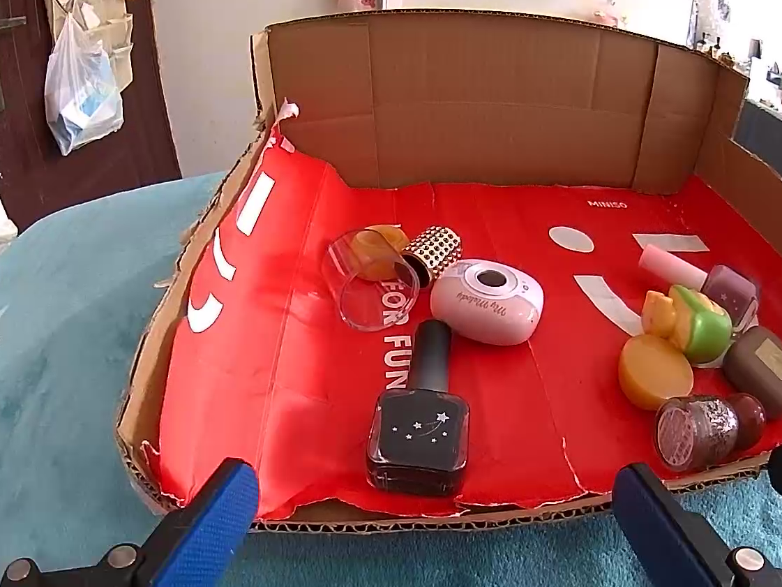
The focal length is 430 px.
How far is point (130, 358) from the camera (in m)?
0.20
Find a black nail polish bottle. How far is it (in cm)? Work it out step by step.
Location: (420, 435)
Edges: (376, 402), (469, 411)
Span in pixels = √((469 − 376)² + (411 − 402)²) = 93 px
Real span ≈ 3.4 cm
Distance from the camera = focal length × real span ÷ span in pixels = 430 × 3.4 ÷ 93 = 15.7 cm
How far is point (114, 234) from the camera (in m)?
0.29
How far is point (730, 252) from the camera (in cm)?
27.0
